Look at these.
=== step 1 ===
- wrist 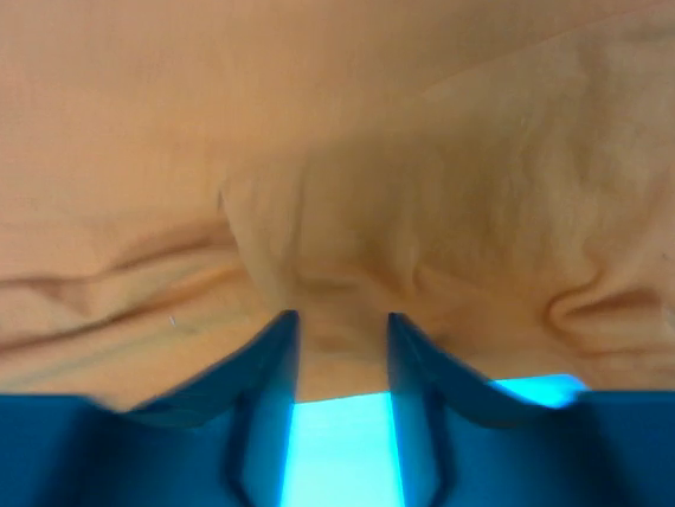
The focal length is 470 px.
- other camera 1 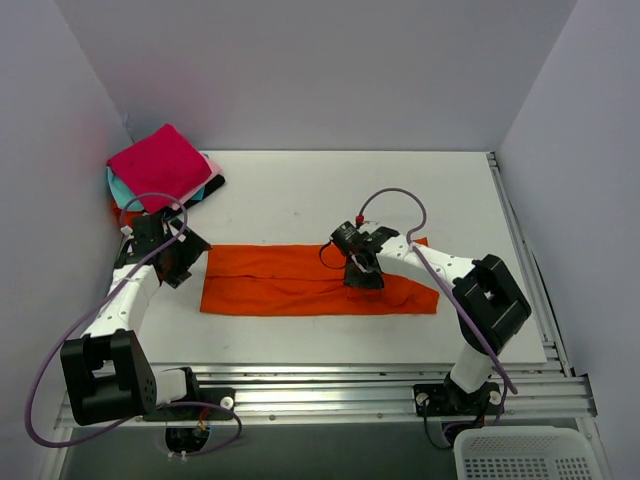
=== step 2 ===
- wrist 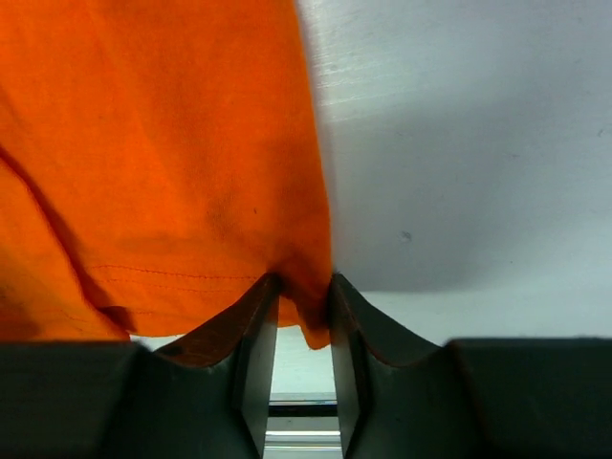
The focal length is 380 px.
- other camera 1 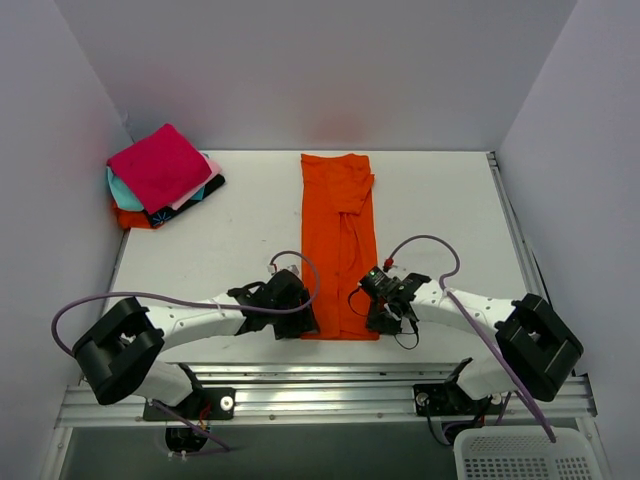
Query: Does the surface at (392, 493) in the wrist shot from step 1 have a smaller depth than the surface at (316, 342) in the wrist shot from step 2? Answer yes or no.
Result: No.
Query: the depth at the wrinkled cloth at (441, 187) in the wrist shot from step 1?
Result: 16.3 cm.
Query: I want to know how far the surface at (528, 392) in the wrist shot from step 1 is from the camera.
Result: 18.9 cm.
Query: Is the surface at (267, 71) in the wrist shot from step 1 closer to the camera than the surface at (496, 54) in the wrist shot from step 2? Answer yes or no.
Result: No.
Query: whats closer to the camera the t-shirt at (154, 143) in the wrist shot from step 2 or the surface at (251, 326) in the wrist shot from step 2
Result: The surface at (251, 326) in the wrist shot from step 2.
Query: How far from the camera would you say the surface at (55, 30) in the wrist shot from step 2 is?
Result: 10.7 cm.
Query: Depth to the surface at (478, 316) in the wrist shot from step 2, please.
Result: 14.9 cm.
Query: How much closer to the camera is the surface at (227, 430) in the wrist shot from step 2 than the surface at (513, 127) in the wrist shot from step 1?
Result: 9.2 cm.
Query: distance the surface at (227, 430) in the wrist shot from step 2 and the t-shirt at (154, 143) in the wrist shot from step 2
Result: 9.0 cm.
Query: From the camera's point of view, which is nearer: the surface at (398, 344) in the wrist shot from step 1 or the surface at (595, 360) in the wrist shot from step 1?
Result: The surface at (398, 344) in the wrist shot from step 1.
